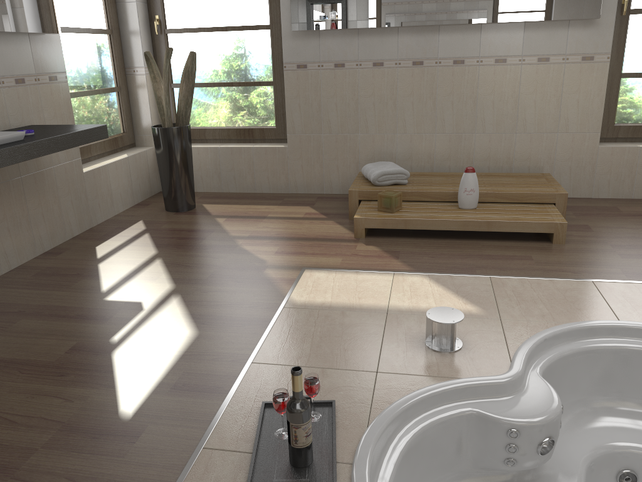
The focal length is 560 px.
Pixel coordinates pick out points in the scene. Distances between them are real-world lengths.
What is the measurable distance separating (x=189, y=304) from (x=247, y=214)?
158cm

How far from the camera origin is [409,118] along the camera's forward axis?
14.4ft

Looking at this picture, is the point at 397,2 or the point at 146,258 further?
the point at 397,2

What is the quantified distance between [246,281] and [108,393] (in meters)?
1.07

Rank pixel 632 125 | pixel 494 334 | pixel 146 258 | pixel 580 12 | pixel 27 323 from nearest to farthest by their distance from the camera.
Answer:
pixel 494 334, pixel 27 323, pixel 146 258, pixel 580 12, pixel 632 125

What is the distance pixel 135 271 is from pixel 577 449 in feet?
7.78

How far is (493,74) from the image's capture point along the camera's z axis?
13.7 feet

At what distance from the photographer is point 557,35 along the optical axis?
4.01 metres

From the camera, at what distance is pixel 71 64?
4.01 m

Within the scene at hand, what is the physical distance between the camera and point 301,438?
157 centimetres

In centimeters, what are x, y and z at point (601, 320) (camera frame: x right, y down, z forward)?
(120, 34, 238)

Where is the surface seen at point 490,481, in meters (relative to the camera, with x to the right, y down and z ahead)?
(0.61, 0.87, 2.01)

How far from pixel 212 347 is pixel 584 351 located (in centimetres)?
155

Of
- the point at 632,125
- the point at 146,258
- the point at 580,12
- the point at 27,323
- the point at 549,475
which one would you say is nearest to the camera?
the point at 549,475

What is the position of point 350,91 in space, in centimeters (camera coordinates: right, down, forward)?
(24, -118, 441)

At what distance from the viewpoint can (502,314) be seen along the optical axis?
2507 mm

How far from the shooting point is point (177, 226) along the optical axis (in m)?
3.96

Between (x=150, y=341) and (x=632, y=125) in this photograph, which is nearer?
(x=150, y=341)

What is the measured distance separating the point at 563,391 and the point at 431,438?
0.79 metres

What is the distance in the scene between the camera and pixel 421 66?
425 centimetres

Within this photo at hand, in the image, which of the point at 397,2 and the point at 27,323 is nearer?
the point at 27,323

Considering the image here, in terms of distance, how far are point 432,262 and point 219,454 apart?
181 cm

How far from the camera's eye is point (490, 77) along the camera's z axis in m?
4.18
